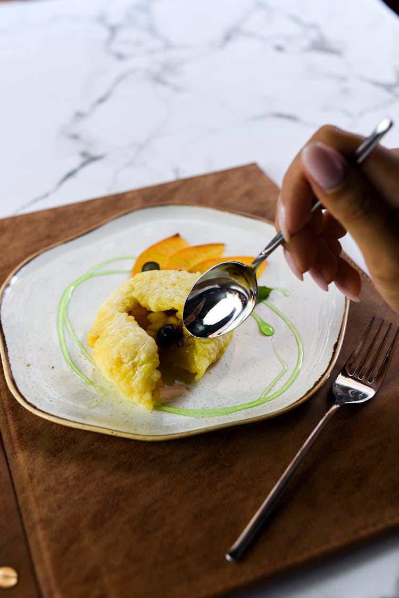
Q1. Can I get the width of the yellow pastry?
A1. 9 cm

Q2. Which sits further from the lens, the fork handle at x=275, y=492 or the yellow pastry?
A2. the yellow pastry

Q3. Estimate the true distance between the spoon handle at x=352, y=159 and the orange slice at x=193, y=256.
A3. 20 cm

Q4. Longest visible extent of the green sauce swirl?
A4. 16 cm

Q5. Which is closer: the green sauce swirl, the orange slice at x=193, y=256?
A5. the green sauce swirl

